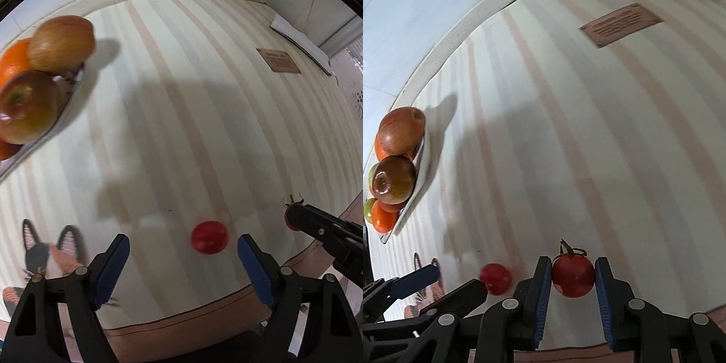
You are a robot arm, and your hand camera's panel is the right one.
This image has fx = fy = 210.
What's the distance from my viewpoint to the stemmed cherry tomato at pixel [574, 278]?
Estimated at 0.108 metres.
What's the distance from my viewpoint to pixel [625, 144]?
Estimated at 0.141 metres.
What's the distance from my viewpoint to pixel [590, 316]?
Estimated at 0.130 metres.
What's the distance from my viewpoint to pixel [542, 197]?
Estimated at 0.168 metres.
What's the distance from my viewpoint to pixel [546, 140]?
Estimated at 0.177 metres.
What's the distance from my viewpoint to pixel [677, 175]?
Estimated at 0.118 metres.
